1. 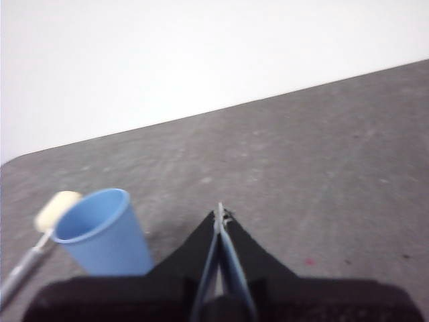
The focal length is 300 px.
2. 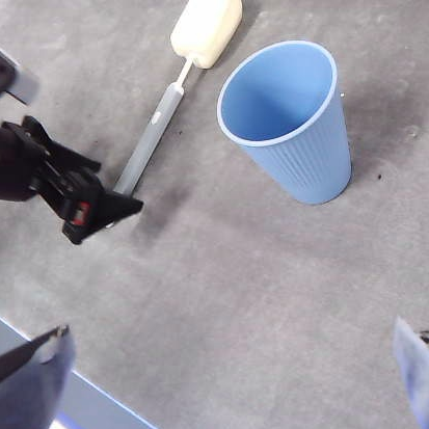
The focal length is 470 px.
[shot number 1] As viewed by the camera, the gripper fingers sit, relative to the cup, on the right.
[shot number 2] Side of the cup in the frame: right.
